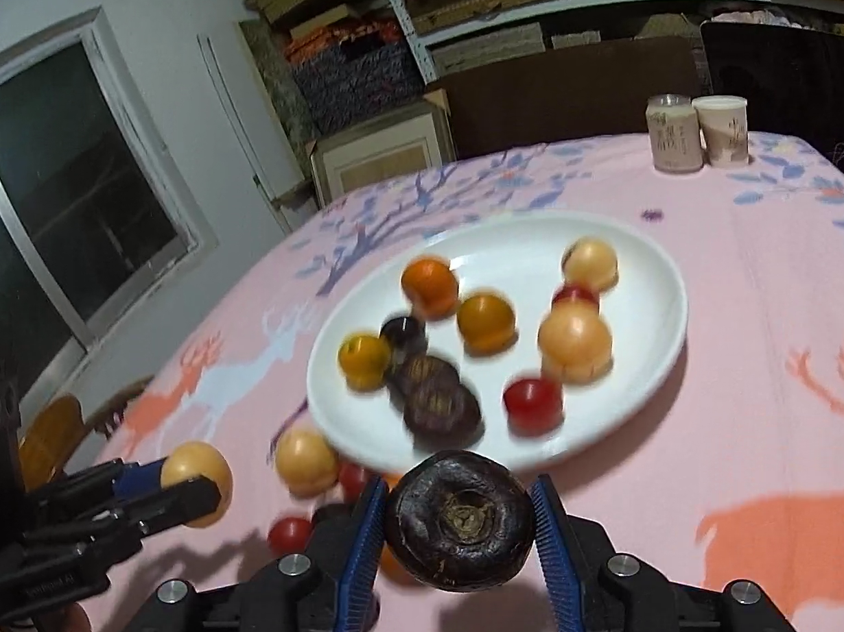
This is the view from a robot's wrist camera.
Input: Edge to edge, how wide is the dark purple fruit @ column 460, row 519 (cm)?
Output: 4.0 cm.
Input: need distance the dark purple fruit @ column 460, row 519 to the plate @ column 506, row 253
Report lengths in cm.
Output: 28.9 cm.
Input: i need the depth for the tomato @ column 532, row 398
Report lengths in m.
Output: 0.206 m.
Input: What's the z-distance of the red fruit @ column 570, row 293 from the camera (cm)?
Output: 25.5 cm.
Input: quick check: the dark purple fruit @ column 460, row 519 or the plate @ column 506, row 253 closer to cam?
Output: The dark purple fruit.
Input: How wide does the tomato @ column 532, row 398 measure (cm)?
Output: 2.9 cm.
